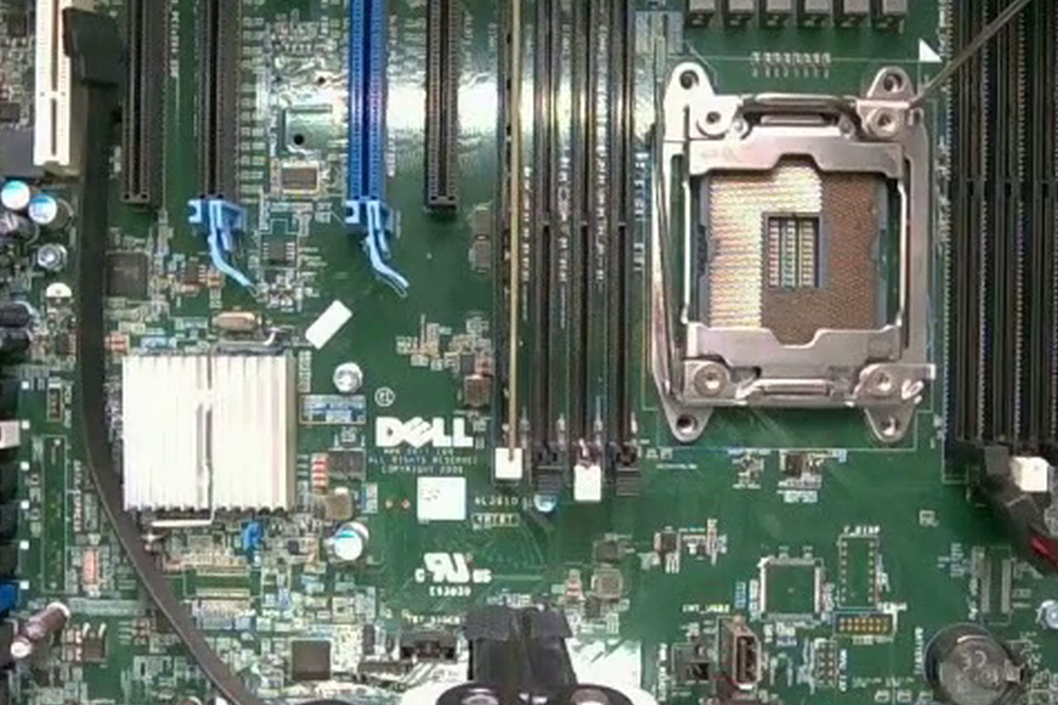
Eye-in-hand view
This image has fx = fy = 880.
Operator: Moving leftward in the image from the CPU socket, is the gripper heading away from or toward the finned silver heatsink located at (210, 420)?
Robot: toward
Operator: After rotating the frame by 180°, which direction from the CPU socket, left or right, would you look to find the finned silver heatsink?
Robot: right
